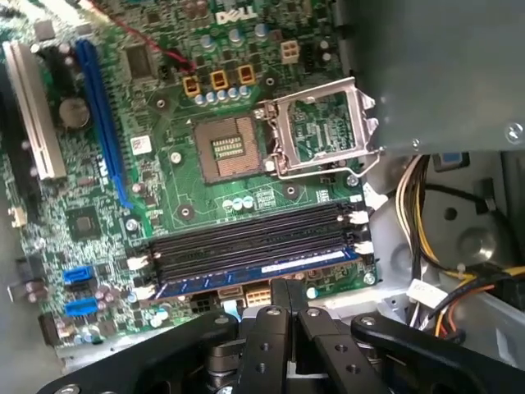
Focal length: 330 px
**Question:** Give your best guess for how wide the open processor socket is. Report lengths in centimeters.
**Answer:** 3.9

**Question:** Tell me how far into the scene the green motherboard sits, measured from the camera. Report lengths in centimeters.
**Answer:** 22.4

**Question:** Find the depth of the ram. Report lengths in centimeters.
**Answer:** 20.6

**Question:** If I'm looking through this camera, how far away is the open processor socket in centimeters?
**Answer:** 22.0

